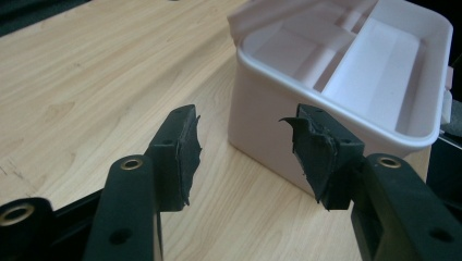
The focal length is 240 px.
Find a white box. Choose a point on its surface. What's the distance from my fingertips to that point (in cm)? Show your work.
Where the fingertips would meet: pixel (241, 120), depth: about 10.8 cm
White box: pixel (349, 57), depth: about 23.9 cm
Ahead = object depth - fingertip depth = 23.9 - 10.8 = 13.1 cm
Right of the fingertips: about 11.5 cm
Down from the fingertips: about -7.0 cm
Straight-line distance = sqrt(ahead^2 + right^2 + down^2) = sqrt(13.1^2 + 11.5^2 + (-7.0)^2) = 18.8 cm
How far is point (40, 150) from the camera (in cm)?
25.4
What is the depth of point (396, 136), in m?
0.15
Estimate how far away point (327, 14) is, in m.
0.29
